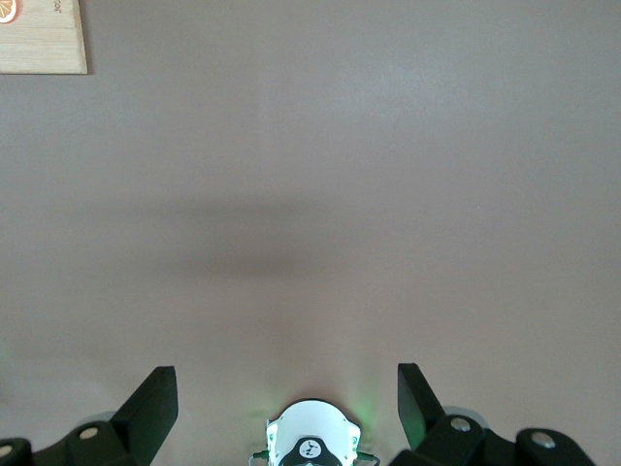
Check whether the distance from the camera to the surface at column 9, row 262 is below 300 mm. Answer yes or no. No
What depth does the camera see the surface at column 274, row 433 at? Approximately 736 mm
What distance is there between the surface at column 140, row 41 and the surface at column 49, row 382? Approximately 699 mm
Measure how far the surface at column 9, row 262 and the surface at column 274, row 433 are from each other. Approximately 605 mm
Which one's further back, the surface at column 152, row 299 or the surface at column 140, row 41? The surface at column 152, row 299
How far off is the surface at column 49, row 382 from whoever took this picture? Approximately 773 mm
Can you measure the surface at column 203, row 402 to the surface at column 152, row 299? Approximately 241 mm
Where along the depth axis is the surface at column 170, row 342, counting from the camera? Approximately 733 mm
